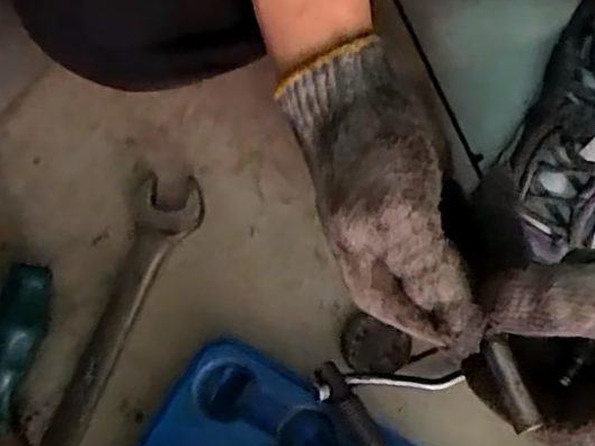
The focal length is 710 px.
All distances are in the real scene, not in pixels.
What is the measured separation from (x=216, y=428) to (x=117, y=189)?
170 mm

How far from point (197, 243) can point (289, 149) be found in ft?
0.279

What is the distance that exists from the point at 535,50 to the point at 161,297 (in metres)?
0.295

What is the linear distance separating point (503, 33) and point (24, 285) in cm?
34.2

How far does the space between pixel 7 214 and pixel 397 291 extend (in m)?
0.292

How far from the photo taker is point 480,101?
466mm

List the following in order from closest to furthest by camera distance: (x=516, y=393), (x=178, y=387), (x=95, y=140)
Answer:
(x=516, y=393)
(x=178, y=387)
(x=95, y=140)

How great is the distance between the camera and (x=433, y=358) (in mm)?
413

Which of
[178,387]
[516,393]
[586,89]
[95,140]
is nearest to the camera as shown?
[516,393]

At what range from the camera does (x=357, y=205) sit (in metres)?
0.279

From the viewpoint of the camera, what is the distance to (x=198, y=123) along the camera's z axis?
19.16 inches

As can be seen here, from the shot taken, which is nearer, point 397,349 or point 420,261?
point 420,261

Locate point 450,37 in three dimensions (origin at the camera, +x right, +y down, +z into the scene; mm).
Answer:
(105, -126, 474)

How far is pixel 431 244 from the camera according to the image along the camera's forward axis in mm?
274

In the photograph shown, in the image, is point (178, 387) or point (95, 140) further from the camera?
point (95, 140)

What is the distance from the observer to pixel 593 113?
1.115 ft

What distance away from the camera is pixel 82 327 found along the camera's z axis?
1.484ft

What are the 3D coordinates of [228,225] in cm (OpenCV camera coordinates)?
(-4.0, 0.2, 46.0)

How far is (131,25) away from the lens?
38.1cm

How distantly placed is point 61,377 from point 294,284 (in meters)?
0.145

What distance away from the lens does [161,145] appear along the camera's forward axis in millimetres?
481

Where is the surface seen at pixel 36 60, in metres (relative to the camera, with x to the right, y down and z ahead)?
(-0.164, -0.106, 0.496)

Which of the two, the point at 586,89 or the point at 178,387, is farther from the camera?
the point at 178,387
